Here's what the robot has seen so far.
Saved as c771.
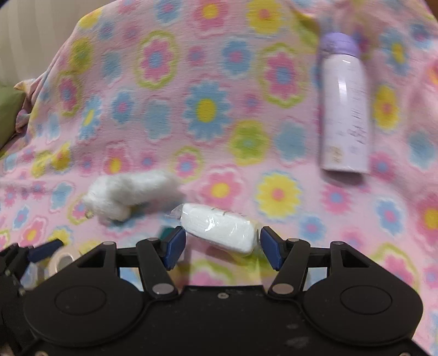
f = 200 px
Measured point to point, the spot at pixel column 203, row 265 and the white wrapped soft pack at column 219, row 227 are six centimetres apart.
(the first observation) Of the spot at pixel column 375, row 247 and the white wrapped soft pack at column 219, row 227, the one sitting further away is the spot at pixel column 375, row 247.
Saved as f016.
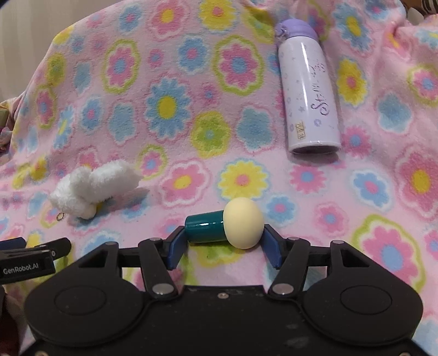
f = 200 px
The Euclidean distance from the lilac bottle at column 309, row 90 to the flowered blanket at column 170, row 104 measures seventeen centimetres.
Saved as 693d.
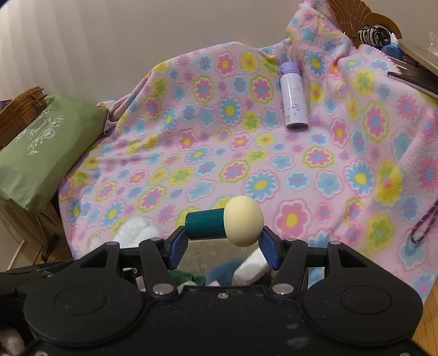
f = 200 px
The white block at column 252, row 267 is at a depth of twenty-four centimetres.
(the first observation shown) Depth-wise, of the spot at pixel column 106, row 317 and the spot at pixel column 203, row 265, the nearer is the spot at pixel column 106, row 317.
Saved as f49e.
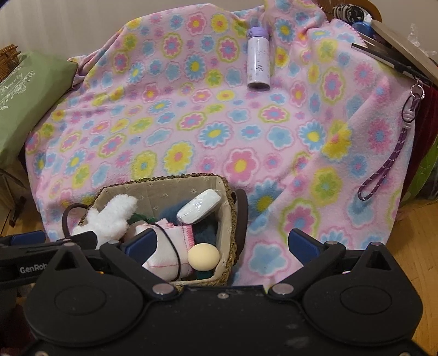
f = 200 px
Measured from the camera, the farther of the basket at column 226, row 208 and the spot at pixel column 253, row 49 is the spot at pixel column 253, row 49.
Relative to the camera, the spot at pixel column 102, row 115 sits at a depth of fifty-one centimetres.
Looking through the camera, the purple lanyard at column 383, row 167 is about twenty-one centimetres away.
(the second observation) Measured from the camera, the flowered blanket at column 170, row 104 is twenty-four centimetres away.
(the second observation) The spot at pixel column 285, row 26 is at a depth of twenty-one centimetres.
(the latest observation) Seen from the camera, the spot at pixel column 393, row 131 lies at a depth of twenty centimetres.
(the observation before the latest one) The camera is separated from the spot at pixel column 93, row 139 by sixty-one centimetres.
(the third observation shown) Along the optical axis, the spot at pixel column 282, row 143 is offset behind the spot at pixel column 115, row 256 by forty-one centimetres.
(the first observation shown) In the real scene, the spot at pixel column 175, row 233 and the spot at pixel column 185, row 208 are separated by three centimetres, point to point.
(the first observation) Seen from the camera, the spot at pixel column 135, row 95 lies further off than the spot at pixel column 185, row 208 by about ten centimetres.
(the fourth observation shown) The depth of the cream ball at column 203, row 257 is twenty-three centimetres.
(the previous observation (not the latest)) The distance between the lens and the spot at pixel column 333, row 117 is forty-one centimetres.
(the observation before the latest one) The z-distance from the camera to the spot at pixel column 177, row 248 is eleven centimetres.
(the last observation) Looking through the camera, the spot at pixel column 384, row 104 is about nineteen centimetres away.
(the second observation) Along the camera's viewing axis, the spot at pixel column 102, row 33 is twenty-one centimetres out.
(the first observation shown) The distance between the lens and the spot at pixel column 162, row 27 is twenty-one centimetres.
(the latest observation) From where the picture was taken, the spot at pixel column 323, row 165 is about twenty-eight centimetres away.
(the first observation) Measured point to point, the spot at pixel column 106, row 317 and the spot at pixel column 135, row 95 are twenty-seven centimetres apart.
